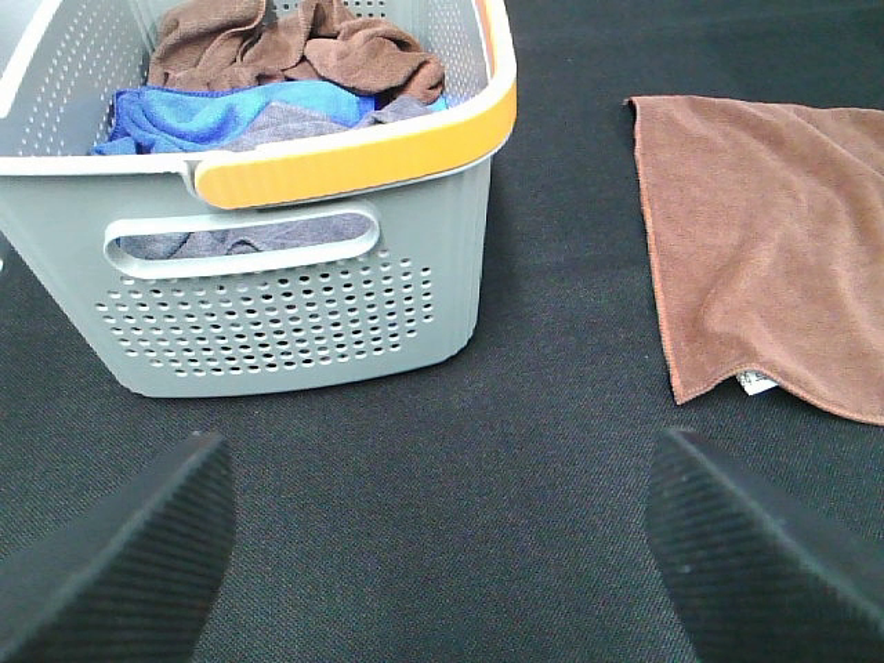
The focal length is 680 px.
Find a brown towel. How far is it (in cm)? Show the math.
Location: (216, 47)
Endpoints: (160, 39), (430, 54)
Size in the image = √((430 - 160)² + (54 - 39)²) = 270 px
Real size ≈ 21.5 cm
Distance = focal length · real size / size in the image = 680 · 21.5 / 270 = 54.1 cm
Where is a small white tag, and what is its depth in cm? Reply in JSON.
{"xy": [753, 380], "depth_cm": 41.5}
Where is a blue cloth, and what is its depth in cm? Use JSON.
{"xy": [155, 118], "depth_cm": 47.4}
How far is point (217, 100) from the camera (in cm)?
48.2
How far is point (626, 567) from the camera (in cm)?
35.3
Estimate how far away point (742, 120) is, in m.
0.577
